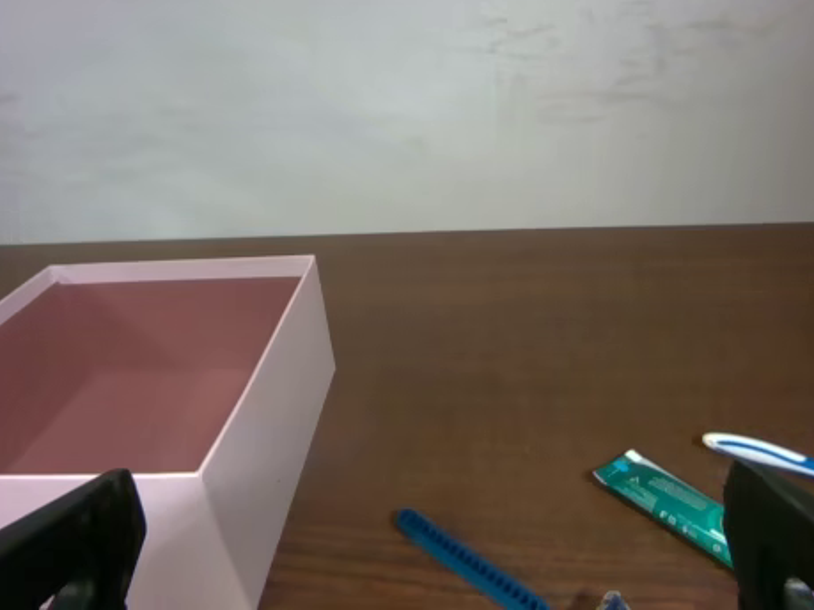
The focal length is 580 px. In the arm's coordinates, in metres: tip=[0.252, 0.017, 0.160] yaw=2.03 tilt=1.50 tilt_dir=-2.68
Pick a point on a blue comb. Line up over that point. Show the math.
Blue comb: at (467, 566)
Spot straight below the gripper: below the picture
Gap right in the picture: about 0.012 m
Gap up in the picture: about 0.107 m
Picture right, in the arm's axes = (cos(yaw), sin(yaw)) = (cos(2.03), sin(2.03)) = (-0.443, 0.896)
Picture up, in the arm's axes = (-sin(yaw), cos(yaw)) = (-0.896, -0.443)
Move = gap right * picture right + gap up * picture up = 0.012 * (-0.443, 0.896) + 0.107 * (-0.896, -0.443) = (-0.101, -0.037) m
Goal = tip + move = (0.252, 0.017) + (-0.101, -0.037) = (0.151, -0.020) m
Distance to move = sqrt((-0.101)^2 + (-0.037)^2) = 0.108 m
Lined up already (within 0.02 m)? 0.108 >= 0.02, so no
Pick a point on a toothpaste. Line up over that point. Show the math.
Toothpaste: at (662, 493)
Spot straight below the gripper: below the picture
Gap right in the picture: about 0.111 m
Gap up in the picture: about 0.137 m
Picture right, in the arm's axes = (cos(yaw), sin(yaw)) = (cos(2.03), sin(2.03)) = (-0.443, 0.896)
Picture up, in the arm's axes = (-sin(yaw), cos(yaw)) = (-0.896, -0.443)
Move = gap right * picture right + gap up * picture up = 0.111 * (-0.443, 0.896) + 0.137 * (-0.896, -0.443) = (-0.172, 0.039) m
Goal = tip + move = (0.252, 0.017) + (-0.172, 0.039) = (0.080, 0.056) m
Distance to move = sqrt((-0.172)^2 + 0.039^2) = 0.176 m
Lined up already (within 0.02 m)? 0.176 >= 0.02, so no
